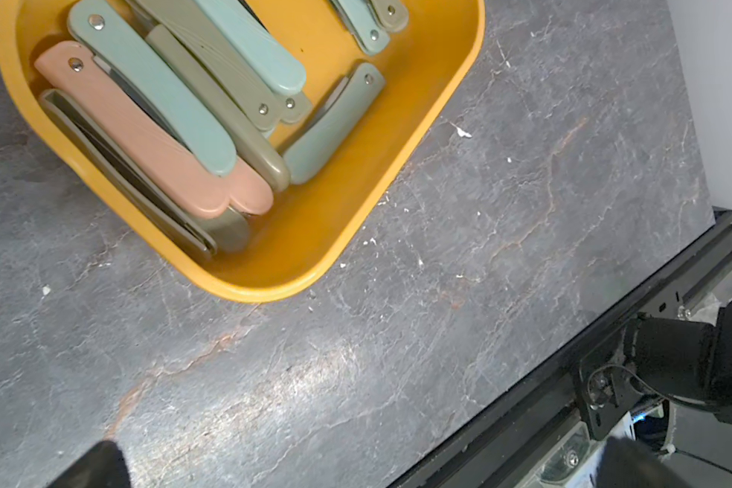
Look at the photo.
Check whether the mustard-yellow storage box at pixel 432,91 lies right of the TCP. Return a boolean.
true
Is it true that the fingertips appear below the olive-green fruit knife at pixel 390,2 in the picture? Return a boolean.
True.
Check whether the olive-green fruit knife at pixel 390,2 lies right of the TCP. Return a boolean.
true
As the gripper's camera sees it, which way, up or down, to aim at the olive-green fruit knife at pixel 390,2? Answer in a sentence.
For pointing at the olive-green fruit knife at pixel 390,2, the required shift in the wrist image is up.
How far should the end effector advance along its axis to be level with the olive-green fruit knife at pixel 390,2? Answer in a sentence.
Only counting the approach direction, the olive-green fruit knife at pixel 390,2 is forward of the fingertip plane by 10.9 inches.
